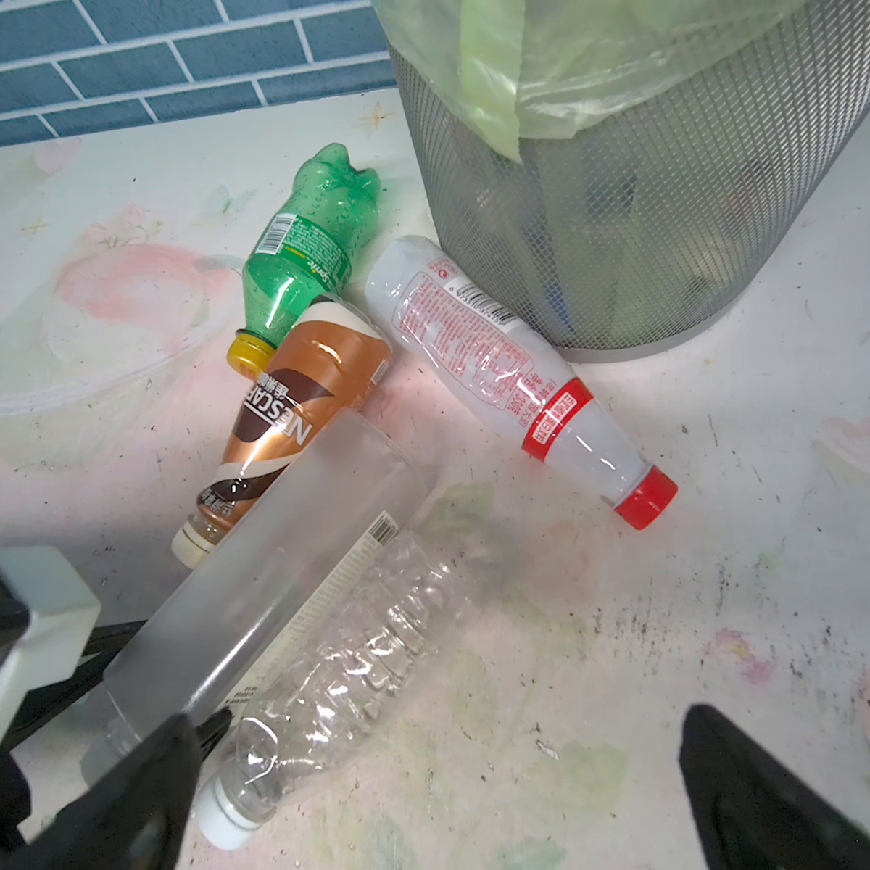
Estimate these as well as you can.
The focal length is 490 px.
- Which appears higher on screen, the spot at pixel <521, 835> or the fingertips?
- the fingertips
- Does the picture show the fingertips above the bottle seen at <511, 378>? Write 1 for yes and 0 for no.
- 0
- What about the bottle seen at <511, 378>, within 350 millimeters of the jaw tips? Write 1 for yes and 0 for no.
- 1
